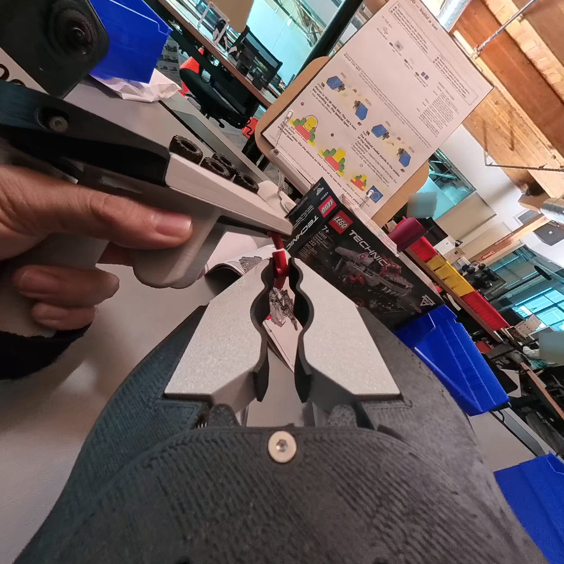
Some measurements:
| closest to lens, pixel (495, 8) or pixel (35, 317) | pixel (35, 317) |
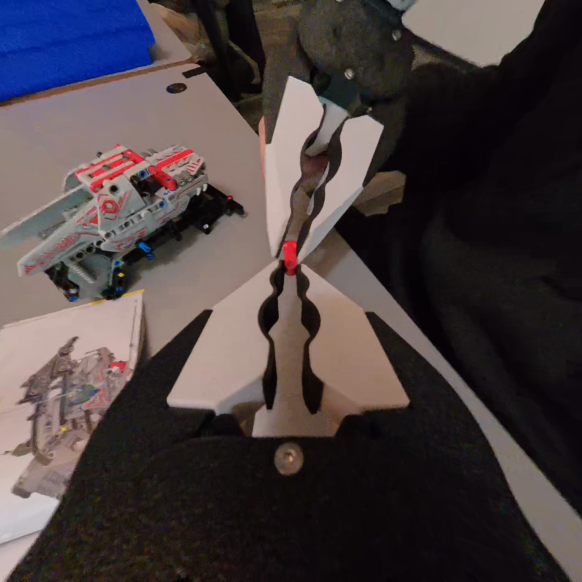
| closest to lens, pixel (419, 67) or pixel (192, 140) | pixel (419, 67) |
